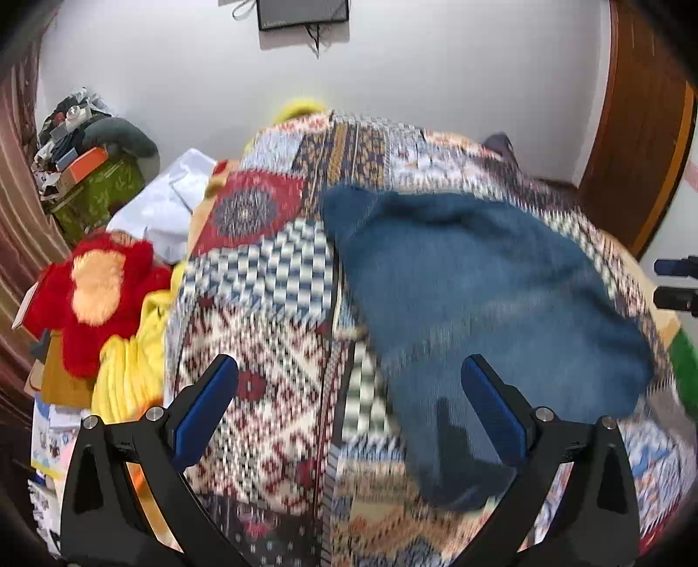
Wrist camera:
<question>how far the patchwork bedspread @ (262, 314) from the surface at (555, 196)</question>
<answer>59.2 cm</answer>
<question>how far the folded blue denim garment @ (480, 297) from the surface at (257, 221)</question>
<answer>36.2 cm</answer>
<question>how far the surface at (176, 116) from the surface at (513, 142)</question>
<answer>198.8 cm</answer>
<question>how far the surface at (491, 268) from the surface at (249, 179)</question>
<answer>42.9 cm</answer>
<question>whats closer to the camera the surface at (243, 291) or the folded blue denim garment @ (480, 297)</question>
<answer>the folded blue denim garment @ (480, 297)</answer>
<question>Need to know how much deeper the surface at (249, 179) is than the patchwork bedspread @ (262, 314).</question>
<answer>16.1 cm</answer>
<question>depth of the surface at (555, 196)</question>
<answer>42.5 cm</answer>
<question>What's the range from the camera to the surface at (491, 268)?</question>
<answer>19.8 cm</answer>
